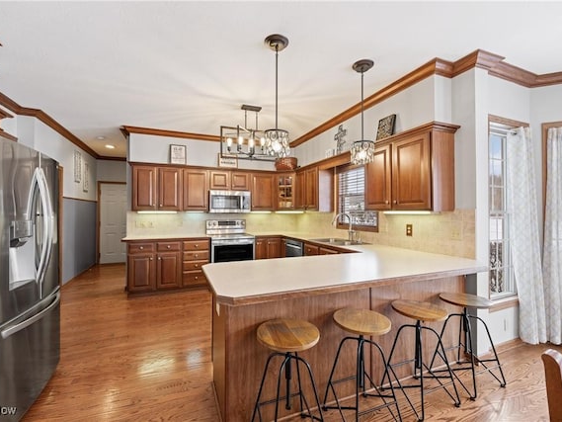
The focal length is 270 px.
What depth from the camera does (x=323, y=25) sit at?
2075mm

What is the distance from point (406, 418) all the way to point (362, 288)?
2.90 ft

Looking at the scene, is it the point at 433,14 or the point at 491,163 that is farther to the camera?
the point at 491,163

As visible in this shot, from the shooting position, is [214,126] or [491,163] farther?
[214,126]

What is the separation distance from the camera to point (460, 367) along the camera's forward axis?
2342 mm

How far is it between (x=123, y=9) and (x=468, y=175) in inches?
123

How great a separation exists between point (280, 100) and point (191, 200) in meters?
2.54

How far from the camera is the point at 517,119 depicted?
283 centimetres

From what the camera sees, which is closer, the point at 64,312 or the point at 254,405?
the point at 254,405

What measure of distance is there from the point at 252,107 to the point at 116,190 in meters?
5.26

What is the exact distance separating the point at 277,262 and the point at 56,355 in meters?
1.97

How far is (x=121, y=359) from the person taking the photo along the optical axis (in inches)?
97.3

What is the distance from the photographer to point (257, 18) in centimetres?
200

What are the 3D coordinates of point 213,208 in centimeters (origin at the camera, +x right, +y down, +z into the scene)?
(-128, -6, 512)

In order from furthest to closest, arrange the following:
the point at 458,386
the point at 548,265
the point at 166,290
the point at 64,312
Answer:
the point at 166,290
the point at 64,312
the point at 548,265
the point at 458,386

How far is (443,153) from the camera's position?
8.48 ft

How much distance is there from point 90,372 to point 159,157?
3.49 m

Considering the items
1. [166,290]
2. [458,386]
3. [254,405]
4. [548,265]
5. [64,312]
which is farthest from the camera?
[166,290]

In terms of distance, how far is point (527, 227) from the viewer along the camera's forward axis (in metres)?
2.74

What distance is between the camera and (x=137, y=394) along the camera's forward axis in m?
2.00

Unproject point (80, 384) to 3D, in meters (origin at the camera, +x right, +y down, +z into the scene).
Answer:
(-1.57, 1.36, 2.10)

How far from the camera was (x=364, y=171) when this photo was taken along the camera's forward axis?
3.45 m

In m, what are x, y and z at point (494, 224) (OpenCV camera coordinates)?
(2.20, 0.14, 2.83)
